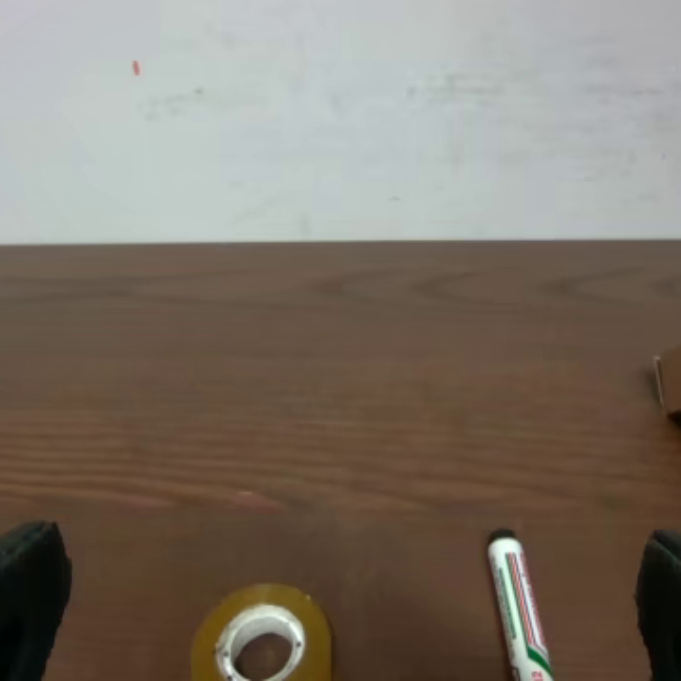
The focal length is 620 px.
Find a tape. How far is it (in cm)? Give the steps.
Location: (269, 608)
Endpoints: (197, 632), (330, 632)
Size in pixels = 330 - 197 = 133 px
Physical size: about 5.3 cm
Depth = focal length * physical size / size in pixels = 620 * 5.3 / 133 = 24.7 cm
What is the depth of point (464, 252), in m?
0.587
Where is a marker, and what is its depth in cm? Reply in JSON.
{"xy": [507, 566], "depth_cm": 26.9}
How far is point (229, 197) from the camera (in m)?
0.578
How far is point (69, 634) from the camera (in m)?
0.264
